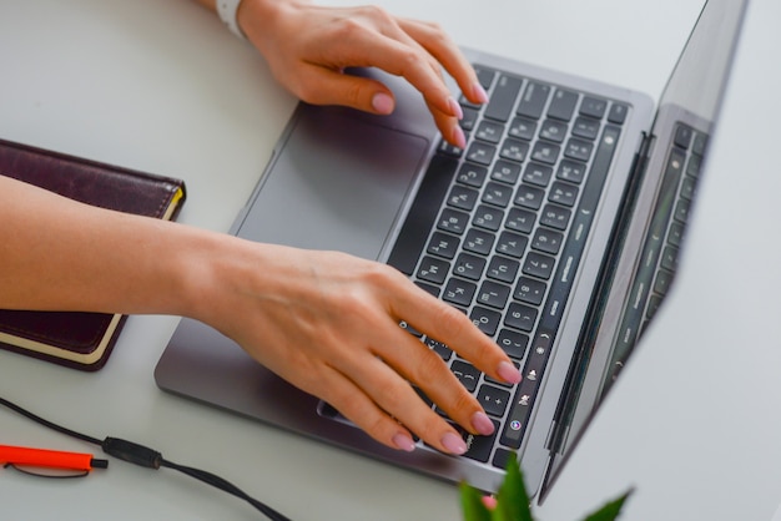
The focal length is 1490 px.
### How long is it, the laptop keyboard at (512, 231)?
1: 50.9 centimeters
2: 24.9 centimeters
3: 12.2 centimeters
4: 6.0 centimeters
2

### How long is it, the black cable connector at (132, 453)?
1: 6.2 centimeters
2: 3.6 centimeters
2

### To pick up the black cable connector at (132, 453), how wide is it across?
1.1 centimeters

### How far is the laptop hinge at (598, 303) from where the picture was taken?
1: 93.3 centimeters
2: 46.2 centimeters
1

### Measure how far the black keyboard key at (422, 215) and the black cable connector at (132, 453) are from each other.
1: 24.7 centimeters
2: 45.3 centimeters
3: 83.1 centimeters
1

